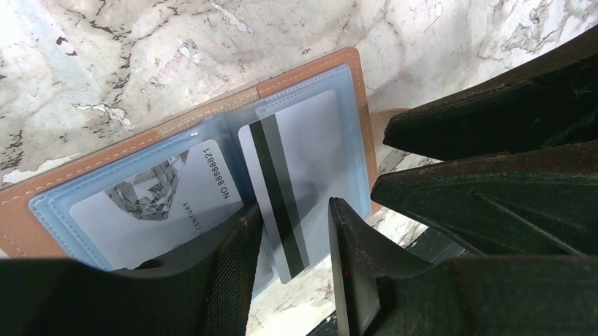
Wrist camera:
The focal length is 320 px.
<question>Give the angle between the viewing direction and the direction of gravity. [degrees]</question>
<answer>39</answer>
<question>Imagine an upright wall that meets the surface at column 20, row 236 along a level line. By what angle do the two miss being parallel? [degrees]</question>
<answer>88</answer>
